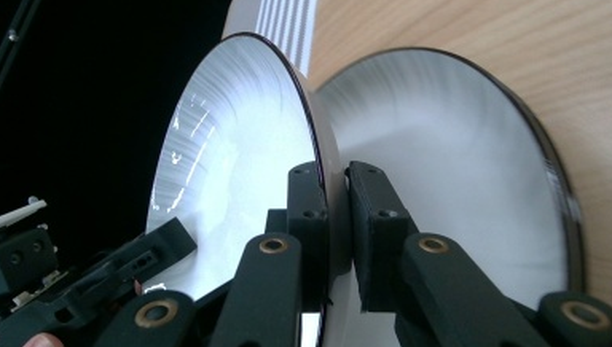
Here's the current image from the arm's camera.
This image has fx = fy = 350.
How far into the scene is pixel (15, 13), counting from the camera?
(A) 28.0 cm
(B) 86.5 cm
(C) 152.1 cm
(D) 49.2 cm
B
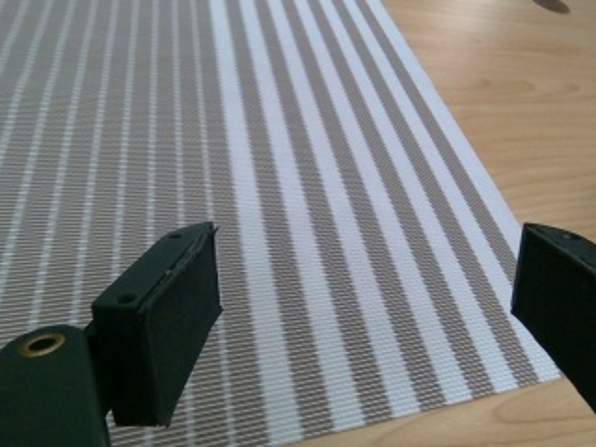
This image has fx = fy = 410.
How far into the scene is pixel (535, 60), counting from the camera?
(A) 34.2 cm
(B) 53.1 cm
A
